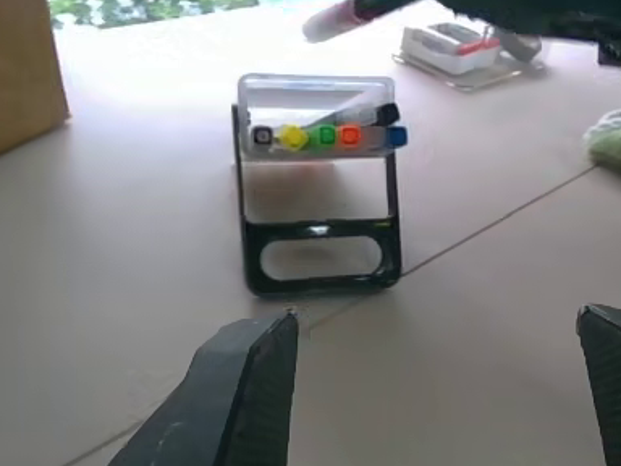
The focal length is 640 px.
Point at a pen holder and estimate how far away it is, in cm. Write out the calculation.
Pixel: (291, 122)
Edges: (320, 78), (320, 293)
Size in pixels = 293 − 78 = 215 px
True size ≈ 11.1 cm
Distance = focal length × true size / size in pixels = 640 × 11.1 / 215 = 33.0 cm
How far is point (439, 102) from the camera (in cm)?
53.4
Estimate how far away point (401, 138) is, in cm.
30.1
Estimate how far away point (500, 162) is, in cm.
46.4
